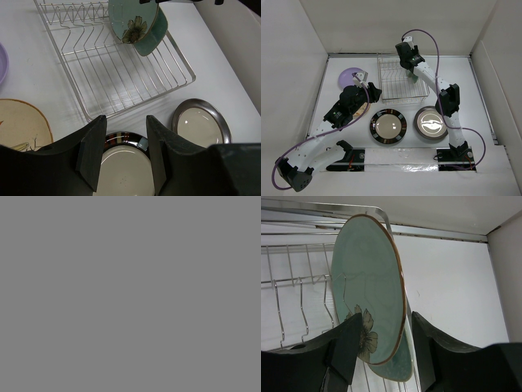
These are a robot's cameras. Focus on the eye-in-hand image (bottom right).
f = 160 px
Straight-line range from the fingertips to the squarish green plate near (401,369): 8cm.
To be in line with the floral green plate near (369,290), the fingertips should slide 2cm to the left.
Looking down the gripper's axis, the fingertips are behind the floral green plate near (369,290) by 5cm.
